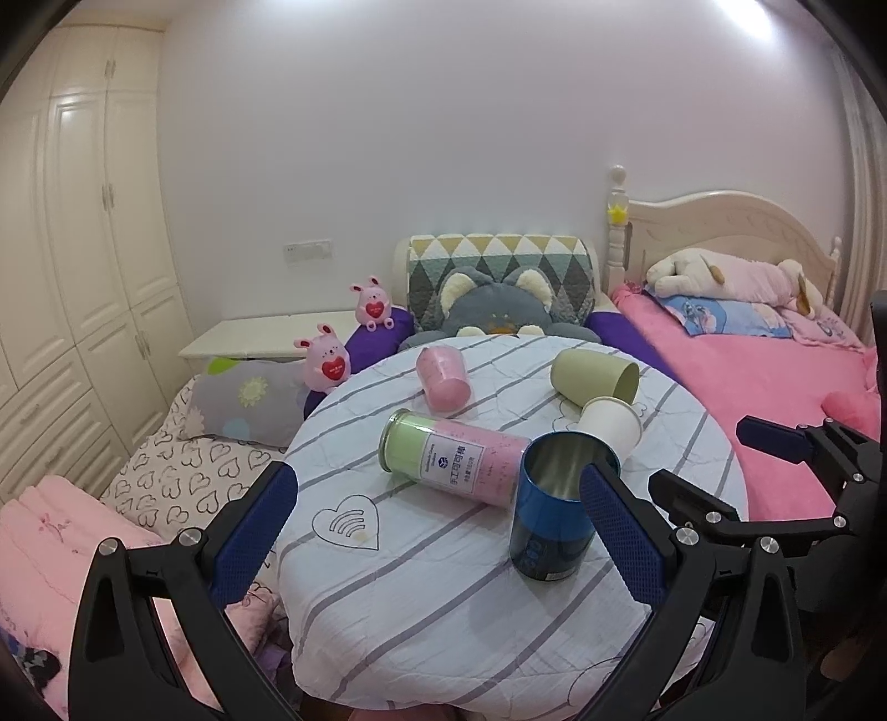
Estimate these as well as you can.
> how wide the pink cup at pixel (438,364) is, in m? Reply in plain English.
Roughly 0.057 metres.
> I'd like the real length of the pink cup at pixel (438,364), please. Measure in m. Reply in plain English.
Probably 0.087 metres.
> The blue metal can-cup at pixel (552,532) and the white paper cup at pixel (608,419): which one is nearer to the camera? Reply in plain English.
I'd say the blue metal can-cup.
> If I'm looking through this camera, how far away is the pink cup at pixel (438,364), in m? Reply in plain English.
It's roughly 0.422 metres from the lens.
